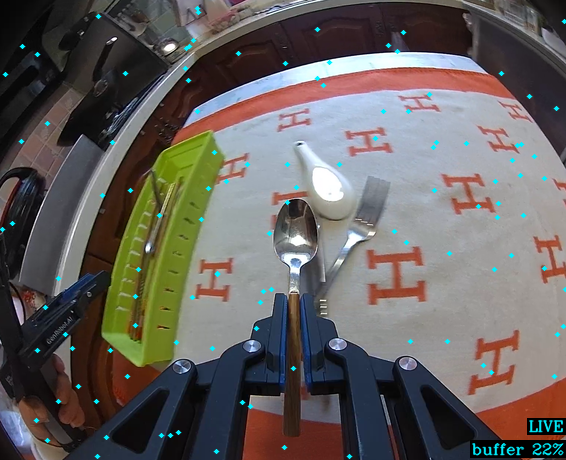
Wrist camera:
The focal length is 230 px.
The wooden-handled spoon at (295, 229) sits 14 centimetres from the camera.
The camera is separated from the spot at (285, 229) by 14 centimetres.
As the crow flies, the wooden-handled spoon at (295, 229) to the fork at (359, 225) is 7 centimetres.
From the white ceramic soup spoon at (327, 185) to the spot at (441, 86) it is 26 centimetres.
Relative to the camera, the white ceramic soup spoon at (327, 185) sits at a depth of 20 centimetres.
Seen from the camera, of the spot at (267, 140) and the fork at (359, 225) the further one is the spot at (267, 140).
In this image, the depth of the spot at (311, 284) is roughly 18 centimetres.
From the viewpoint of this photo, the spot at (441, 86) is 22 centimetres away.
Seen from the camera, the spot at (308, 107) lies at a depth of 29 centimetres.
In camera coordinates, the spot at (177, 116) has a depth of 61 centimetres.
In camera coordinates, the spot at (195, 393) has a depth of 6 centimetres.
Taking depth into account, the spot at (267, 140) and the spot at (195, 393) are 29 centimetres apart.
